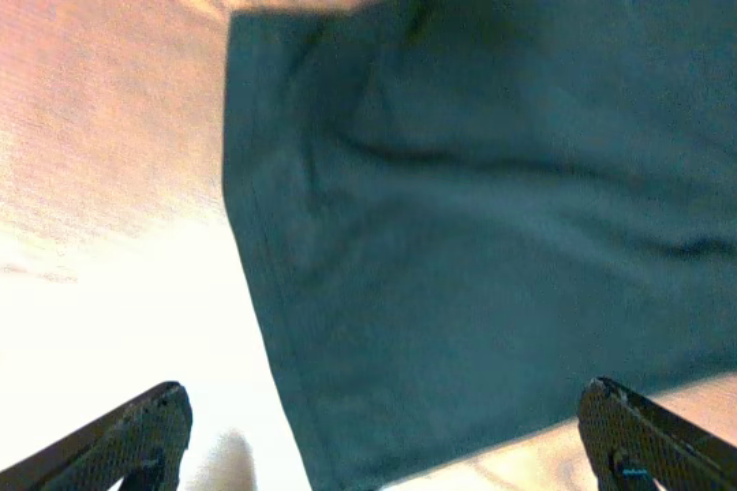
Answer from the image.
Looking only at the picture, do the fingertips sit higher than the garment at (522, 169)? Nope.
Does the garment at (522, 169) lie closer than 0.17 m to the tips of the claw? Nope.
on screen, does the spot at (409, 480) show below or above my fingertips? Below.
